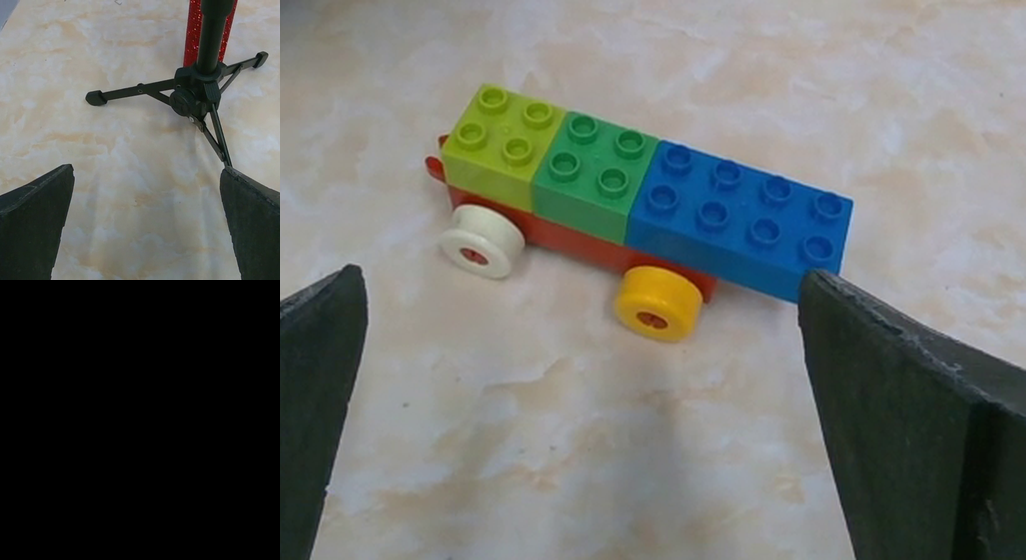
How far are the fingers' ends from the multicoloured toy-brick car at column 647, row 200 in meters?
Roughly 0.074 m.
